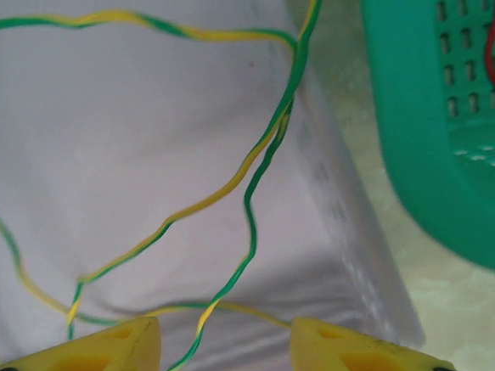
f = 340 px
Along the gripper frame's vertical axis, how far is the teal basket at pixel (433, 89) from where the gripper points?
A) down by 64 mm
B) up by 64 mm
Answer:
B) up by 64 mm
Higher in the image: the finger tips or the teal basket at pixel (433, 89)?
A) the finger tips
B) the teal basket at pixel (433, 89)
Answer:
B) the teal basket at pixel (433, 89)
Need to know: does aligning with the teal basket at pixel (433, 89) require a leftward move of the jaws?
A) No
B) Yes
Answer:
A) No
